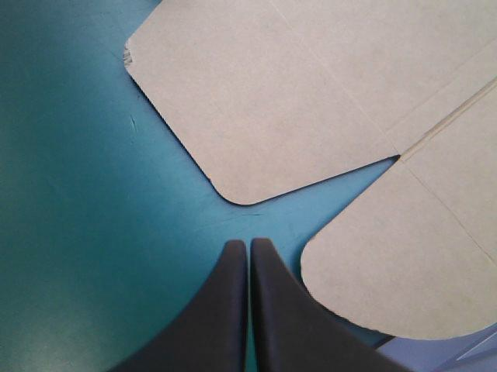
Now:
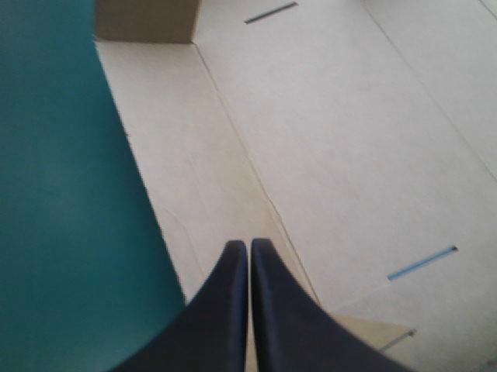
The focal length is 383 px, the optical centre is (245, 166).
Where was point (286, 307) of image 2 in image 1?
on the gripper
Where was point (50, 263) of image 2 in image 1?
out of view
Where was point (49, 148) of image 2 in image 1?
out of view
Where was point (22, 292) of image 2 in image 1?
out of view
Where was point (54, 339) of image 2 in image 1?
out of view
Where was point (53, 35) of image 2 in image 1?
out of view
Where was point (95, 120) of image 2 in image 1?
out of view
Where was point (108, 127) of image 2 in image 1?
out of view
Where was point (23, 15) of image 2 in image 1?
out of view
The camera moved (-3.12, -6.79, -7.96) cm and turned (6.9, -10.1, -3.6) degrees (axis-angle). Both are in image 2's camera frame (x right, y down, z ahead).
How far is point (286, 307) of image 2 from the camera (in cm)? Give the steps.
Same point in image 1: it moves with the camera, so can't triangulate
Depth by eye ≈ 7.8 cm
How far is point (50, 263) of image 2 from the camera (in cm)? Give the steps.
Same point in image 1: out of view, so can't triangulate
Depth by eye ≈ 32.2 cm
